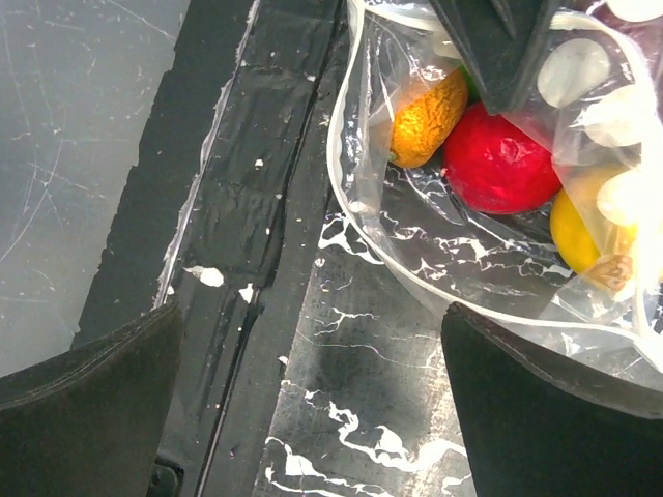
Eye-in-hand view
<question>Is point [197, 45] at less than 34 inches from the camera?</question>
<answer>Yes</answer>
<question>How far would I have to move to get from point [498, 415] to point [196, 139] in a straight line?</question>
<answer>Just about 11.8 inches.</answer>
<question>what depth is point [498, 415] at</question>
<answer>It's roughly 4.1 inches from the lens.</answer>
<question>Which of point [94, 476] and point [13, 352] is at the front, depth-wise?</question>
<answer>It's point [94, 476].</answer>
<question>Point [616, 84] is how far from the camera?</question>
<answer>Close to 7.5 inches.</answer>
